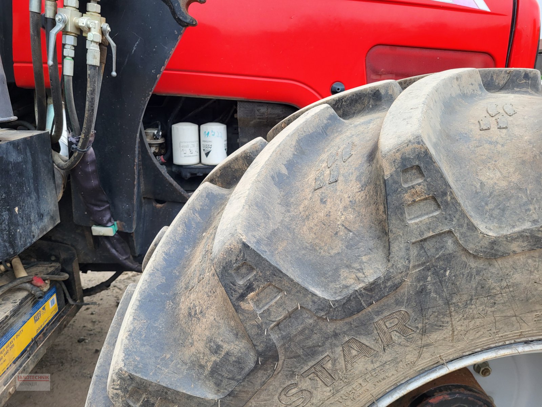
The distance from the camera to the mesh grille is 178 cm.
Judging from the image, the metal lever located at [112, 45] is about 12 cm long.
Taking its longest dimension, the white oil filter located at [185, 143] measures about 12 cm.
From the lens, the metal lever located at [112, 45] is about 143 cm away.
Edge to edge, the white oil filter located at [185, 143] spans 8 cm.
